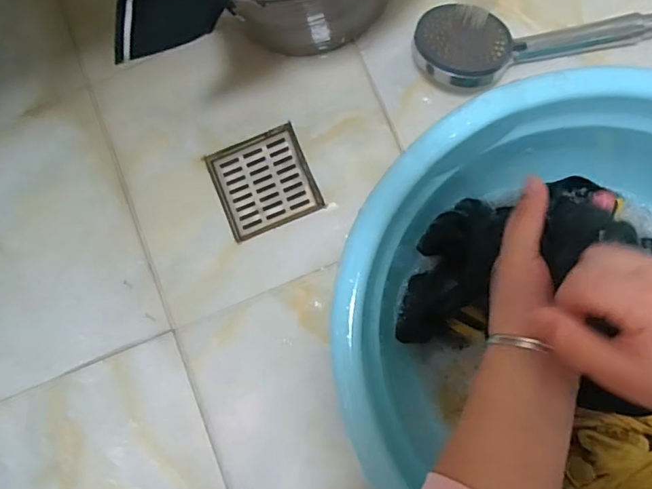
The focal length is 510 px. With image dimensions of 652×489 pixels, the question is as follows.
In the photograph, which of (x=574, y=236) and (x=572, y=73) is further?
(x=572, y=73)

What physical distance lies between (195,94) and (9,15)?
0.268 m

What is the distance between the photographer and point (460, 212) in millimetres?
456

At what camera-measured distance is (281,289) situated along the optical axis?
21.79 inches

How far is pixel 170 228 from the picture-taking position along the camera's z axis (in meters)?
0.566

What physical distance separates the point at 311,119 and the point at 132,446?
41.2 cm

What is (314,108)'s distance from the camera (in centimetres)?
56.3

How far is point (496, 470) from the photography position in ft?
0.889

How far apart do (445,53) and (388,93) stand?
0.080 m

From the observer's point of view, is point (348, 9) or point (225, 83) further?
point (225, 83)

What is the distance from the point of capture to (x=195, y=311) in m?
0.559

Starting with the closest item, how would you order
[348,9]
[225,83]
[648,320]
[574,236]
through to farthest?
[648,320] < [574,236] < [348,9] < [225,83]

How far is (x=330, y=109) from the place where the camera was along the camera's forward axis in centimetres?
56.1

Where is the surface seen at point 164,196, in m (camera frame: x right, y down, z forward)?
(-0.176, -0.053, 0.571)

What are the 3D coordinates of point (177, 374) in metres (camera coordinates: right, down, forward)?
(-0.160, 0.141, 0.567)

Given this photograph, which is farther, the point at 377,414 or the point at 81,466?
the point at 81,466

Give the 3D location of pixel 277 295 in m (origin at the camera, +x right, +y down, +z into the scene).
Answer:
(-0.052, 0.055, 0.556)

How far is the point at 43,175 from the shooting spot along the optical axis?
2.019 feet

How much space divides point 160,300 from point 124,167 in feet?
0.517

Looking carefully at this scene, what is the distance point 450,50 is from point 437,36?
0.019m

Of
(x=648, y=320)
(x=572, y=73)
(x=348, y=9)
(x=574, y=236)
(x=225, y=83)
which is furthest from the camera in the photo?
(x=225, y=83)

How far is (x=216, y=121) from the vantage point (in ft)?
1.901

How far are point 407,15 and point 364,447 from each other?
436 millimetres
